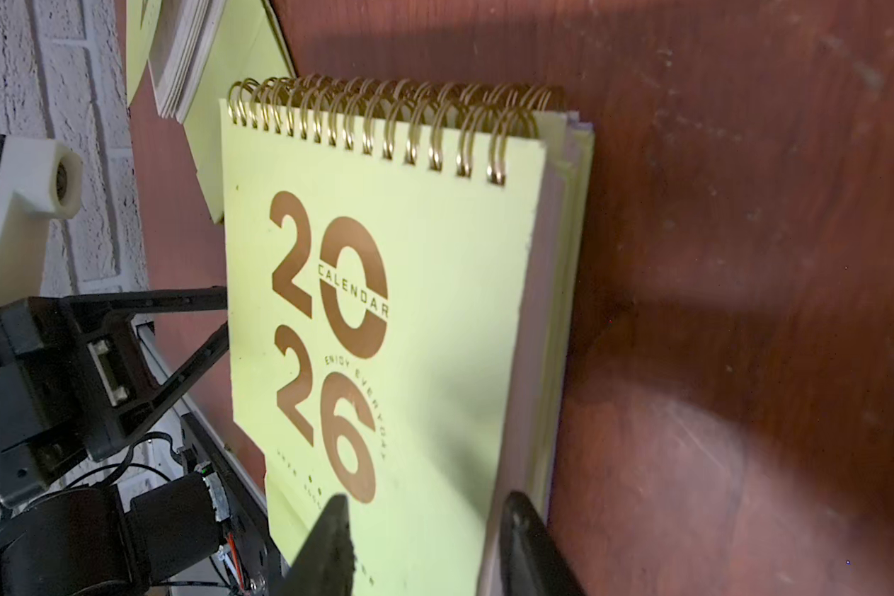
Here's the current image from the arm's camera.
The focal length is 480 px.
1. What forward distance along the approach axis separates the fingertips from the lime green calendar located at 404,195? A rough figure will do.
~4 cm
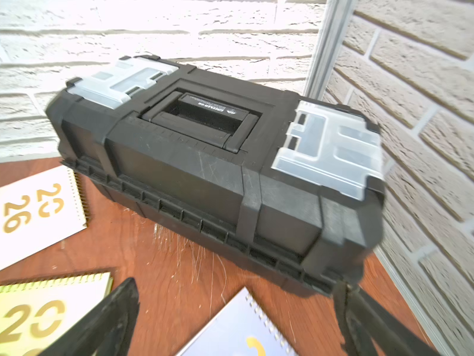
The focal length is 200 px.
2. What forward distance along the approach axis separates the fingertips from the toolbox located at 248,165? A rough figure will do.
~11 cm
